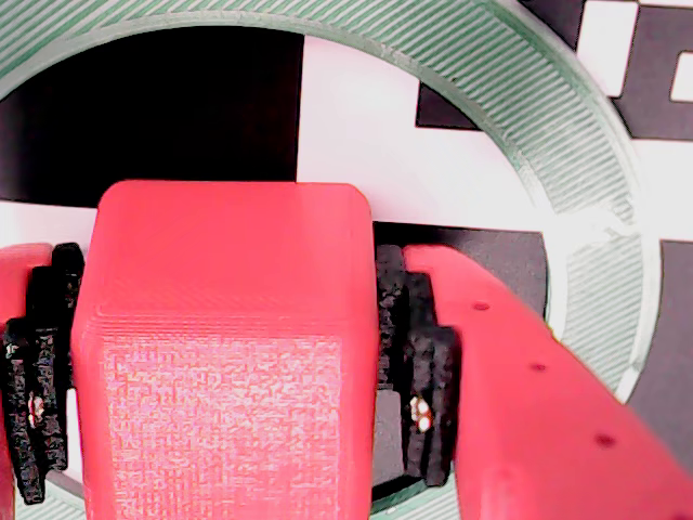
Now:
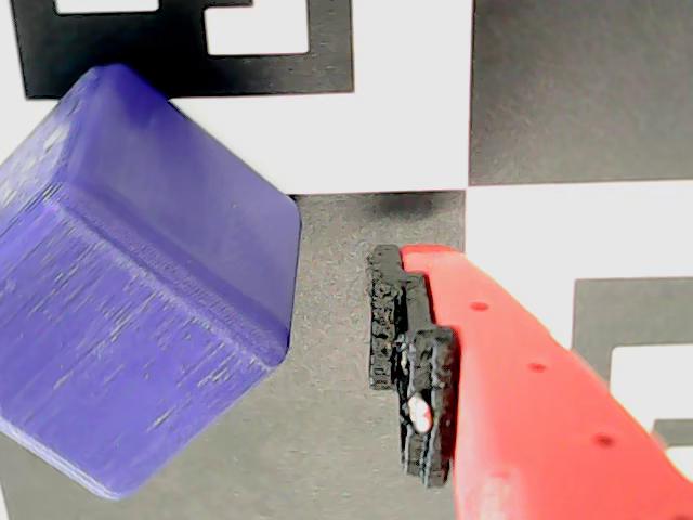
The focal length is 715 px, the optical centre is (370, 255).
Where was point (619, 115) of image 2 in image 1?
out of view
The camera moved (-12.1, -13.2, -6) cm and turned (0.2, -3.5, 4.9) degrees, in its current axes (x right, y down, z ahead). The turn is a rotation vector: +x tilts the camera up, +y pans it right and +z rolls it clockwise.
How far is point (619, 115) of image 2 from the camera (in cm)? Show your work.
Same point in image 1: out of view, so can't triangulate
Depth by eye: about 13.7 cm
